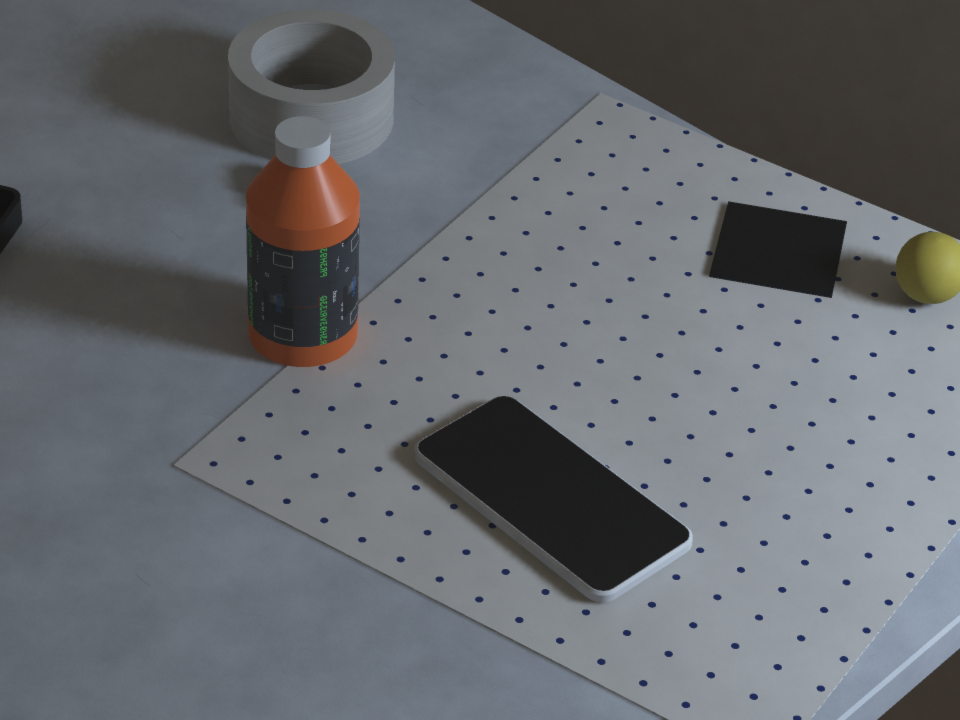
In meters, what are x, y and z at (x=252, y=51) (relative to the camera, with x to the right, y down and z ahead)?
(-0.143, -0.194, 1.693)

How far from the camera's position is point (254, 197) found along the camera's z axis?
1481mm

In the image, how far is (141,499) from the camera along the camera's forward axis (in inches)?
56.94

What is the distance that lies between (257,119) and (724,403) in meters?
0.358

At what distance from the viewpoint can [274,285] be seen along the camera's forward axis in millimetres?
1498

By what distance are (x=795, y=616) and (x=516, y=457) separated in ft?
0.590

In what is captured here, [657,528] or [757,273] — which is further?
[757,273]

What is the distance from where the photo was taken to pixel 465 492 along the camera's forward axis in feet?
4.754

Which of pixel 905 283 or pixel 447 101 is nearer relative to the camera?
pixel 905 283

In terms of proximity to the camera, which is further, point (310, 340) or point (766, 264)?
point (766, 264)

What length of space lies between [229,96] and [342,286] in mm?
241

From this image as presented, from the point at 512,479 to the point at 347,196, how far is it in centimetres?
18.1

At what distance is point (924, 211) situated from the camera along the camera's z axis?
195.7 cm

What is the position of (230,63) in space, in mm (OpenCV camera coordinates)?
(-156, -185, 1678)

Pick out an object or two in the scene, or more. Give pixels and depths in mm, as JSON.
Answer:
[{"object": "phone", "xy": [554, 498], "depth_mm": 1447}, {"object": "bottle", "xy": [302, 250], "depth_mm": 1478}]

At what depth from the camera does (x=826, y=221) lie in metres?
1.652

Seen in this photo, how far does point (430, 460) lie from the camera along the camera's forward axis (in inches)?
57.69

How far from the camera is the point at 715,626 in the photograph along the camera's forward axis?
139.1cm
